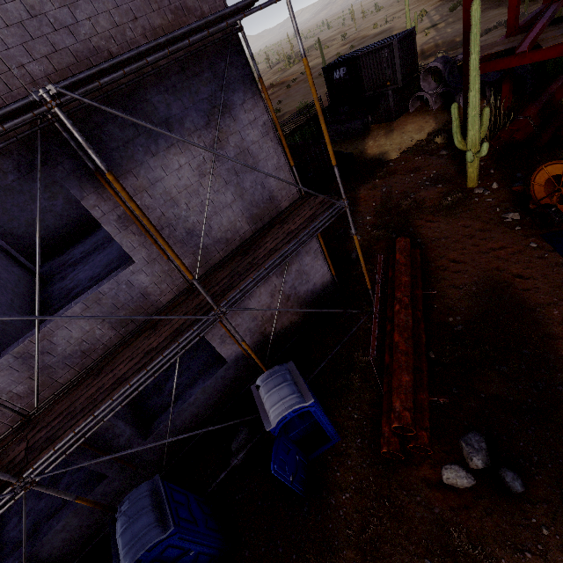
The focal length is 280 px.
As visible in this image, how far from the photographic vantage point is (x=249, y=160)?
6.92 m

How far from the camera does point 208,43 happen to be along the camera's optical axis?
5441mm

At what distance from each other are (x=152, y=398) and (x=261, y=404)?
5835 mm

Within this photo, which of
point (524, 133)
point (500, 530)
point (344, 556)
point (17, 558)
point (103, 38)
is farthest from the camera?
point (524, 133)

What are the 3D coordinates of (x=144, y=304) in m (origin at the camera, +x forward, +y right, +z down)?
(6.45, -3.13, 0.53)

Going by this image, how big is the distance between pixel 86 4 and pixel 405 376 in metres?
9.20

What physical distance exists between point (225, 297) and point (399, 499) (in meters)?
5.55

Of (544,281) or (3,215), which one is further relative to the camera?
(3,215)

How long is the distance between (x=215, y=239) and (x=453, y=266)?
799 cm

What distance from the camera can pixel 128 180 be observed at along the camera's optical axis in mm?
5539

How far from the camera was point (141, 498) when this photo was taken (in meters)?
5.53

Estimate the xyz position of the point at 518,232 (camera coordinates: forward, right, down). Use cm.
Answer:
(962, 810, -167)

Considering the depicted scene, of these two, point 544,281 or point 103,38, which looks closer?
point 103,38

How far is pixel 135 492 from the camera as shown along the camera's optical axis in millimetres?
5707

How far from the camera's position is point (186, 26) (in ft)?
12.8

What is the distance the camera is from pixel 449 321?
8273mm

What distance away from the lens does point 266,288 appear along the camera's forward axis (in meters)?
8.45

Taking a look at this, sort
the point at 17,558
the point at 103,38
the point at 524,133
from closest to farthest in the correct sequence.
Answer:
1. the point at 103,38
2. the point at 17,558
3. the point at 524,133

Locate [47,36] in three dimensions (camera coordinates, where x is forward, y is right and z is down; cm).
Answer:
(434, -360, -378)

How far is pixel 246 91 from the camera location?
6387 mm

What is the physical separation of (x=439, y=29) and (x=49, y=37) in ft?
252

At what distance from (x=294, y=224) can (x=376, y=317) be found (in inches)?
121

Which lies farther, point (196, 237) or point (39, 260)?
point (196, 237)
